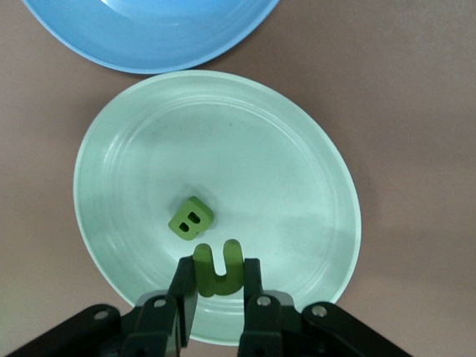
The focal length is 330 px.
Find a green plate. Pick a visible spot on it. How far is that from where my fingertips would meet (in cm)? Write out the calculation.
Where the fingertips would meet: pixel (220, 274), depth ≈ 16.4 cm
Green plate: pixel (216, 137), depth ≈ 22.0 cm
Forward = object depth - fingertip depth = 22.0 - 16.4 = 5.6 cm
Right of the fingertips ≈ -0.6 cm
Down from the fingertips ≈ -7.2 cm
Total distance = sqrt(forward^2 + right^2 + down^2) = sqrt(5.6^2 + (-0.6)^2 + (-7.2)^2) = 9.1 cm
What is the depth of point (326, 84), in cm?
20.0
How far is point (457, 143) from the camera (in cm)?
19.2
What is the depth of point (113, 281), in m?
0.250
